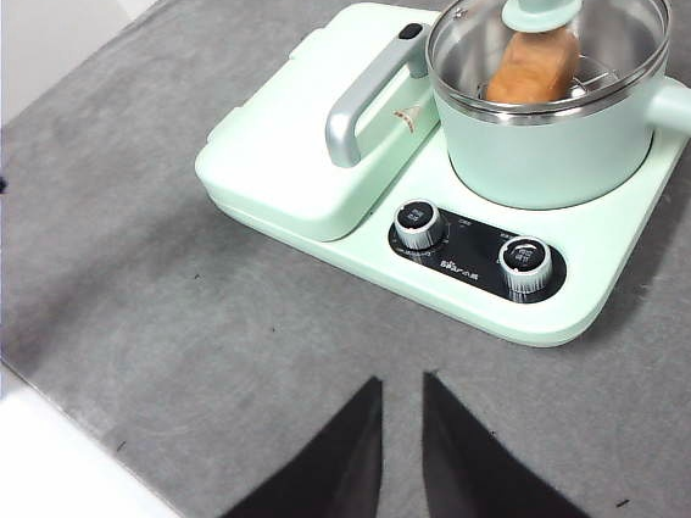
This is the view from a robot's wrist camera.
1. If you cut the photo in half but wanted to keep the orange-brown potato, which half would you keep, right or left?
Right
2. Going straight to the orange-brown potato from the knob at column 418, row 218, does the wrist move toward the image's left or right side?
Right
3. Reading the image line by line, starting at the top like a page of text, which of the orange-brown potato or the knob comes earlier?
The orange-brown potato
